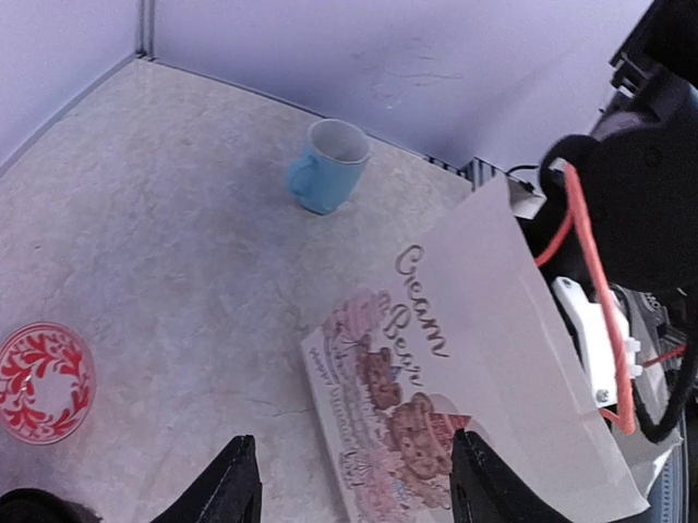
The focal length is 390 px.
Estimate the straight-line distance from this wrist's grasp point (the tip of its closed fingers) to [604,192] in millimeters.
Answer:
104

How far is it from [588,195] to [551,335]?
0.07m

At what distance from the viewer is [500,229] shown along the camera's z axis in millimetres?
181

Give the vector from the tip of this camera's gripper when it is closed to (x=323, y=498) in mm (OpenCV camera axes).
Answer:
(-28, 183, 238)

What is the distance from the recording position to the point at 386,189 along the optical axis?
0.60m

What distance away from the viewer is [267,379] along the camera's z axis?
1.257ft

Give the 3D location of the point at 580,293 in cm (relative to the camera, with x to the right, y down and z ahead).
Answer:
(12.3, 1.7, 18.0)

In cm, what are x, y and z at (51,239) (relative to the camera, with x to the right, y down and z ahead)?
(-36.9, -2.9, 37.7)

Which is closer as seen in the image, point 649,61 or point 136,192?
point 649,61

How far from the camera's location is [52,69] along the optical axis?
1.420 ft

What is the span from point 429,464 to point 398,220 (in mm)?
409

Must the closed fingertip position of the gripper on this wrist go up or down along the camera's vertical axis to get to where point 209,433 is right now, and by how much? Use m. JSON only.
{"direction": "down", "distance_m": 0.116}

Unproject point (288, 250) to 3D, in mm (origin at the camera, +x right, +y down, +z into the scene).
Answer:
(-77, -15, 479)

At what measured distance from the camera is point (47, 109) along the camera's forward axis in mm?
464

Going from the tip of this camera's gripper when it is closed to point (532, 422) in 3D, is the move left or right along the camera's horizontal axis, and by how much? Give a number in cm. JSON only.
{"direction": "right", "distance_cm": 8.1}

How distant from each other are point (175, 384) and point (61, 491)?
171 millimetres

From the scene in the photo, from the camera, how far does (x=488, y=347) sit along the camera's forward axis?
178 millimetres

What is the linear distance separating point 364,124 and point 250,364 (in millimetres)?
536

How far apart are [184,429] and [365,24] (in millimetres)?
648

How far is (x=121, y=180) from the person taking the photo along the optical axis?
0.45 metres

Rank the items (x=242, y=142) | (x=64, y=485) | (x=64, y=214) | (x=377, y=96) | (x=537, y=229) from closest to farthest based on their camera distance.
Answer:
(x=537, y=229) < (x=64, y=485) < (x=64, y=214) < (x=242, y=142) < (x=377, y=96)

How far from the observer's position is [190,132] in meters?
0.54

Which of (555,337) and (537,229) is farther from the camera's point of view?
(537,229)

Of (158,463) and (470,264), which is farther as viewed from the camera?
(158,463)

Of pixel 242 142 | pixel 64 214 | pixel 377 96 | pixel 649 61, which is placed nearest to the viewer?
pixel 649 61

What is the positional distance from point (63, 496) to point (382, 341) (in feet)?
1.11

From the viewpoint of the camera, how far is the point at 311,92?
2.302 feet
